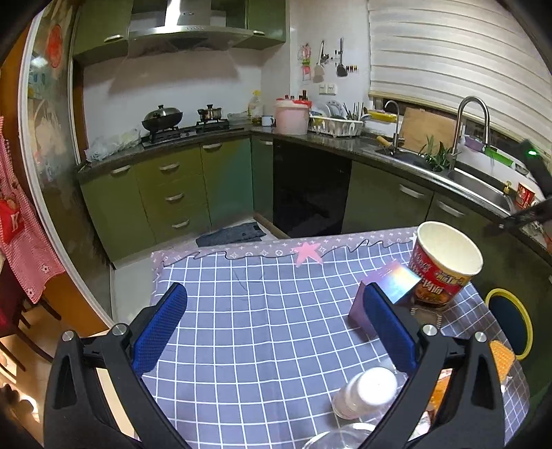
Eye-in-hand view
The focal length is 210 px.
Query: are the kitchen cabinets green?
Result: yes, the cabinets are green.
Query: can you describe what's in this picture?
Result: a kitchen with green cabinets and a dark countertop, with a checked-cloth table in front holding various items and the blue-padded fingers of a gripper at the bottom.
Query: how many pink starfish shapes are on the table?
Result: there is one pink starfish shape.
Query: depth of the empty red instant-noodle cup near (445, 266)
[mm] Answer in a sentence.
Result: Its depth is about 210mm.
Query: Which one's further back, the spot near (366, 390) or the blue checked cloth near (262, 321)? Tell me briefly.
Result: Looks like the blue checked cloth.
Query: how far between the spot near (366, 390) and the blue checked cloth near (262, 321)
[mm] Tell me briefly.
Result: About 177mm apart.
